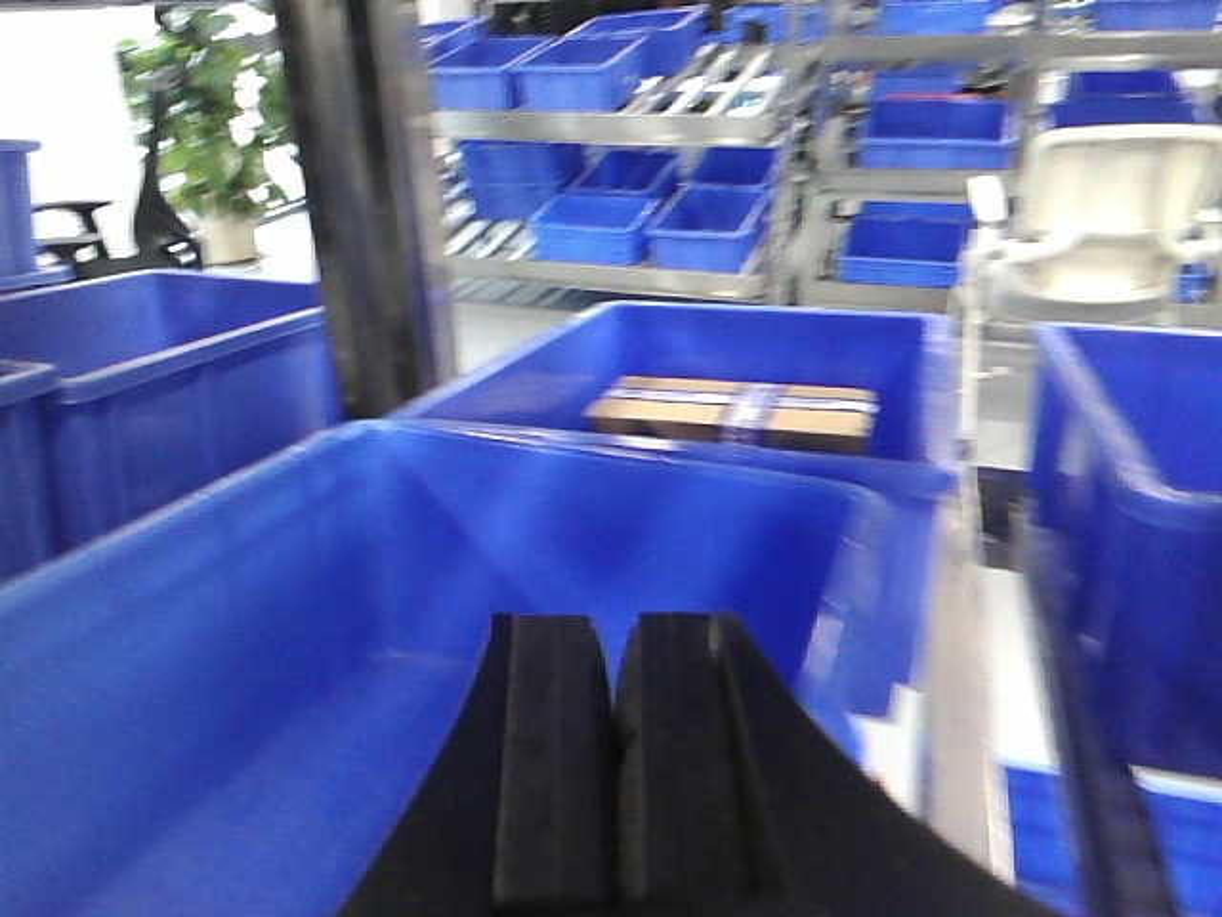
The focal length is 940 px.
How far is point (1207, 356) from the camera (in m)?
0.840
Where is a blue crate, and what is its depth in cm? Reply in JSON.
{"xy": [193, 373], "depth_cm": 76.6}
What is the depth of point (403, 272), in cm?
81.1
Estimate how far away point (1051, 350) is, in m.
0.787
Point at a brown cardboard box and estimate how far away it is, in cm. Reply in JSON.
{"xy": [812, 419], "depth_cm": 83.9}
